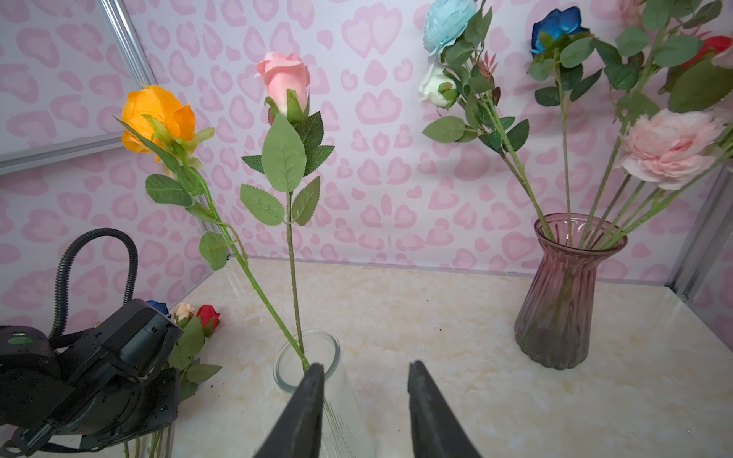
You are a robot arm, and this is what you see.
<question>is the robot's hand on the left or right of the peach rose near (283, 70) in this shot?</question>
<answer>Right.</answer>
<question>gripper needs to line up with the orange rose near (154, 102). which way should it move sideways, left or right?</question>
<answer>Left.</answer>
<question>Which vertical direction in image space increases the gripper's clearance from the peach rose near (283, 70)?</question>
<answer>Down.</answer>
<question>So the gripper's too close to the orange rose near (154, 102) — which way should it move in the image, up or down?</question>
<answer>Down.</answer>
